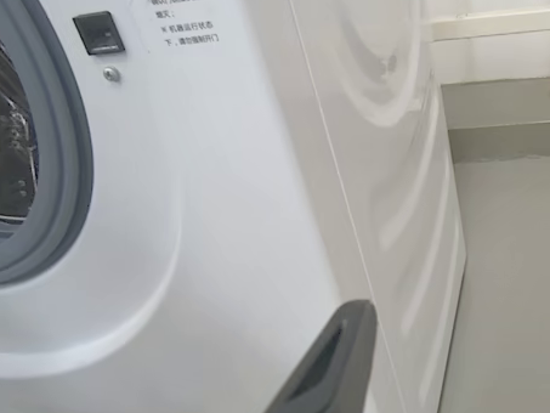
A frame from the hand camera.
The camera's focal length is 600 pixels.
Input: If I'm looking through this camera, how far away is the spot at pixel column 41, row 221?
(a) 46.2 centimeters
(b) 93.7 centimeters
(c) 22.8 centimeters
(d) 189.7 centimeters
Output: a
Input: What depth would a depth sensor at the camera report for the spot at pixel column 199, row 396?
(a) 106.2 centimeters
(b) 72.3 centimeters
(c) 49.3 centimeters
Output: c
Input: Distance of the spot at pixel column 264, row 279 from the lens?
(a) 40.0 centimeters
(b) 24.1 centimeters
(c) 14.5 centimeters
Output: a
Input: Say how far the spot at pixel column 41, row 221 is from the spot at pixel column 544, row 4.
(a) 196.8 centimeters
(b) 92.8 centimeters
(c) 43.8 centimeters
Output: b
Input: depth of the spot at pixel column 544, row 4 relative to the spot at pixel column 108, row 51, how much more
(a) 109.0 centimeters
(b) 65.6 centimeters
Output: b
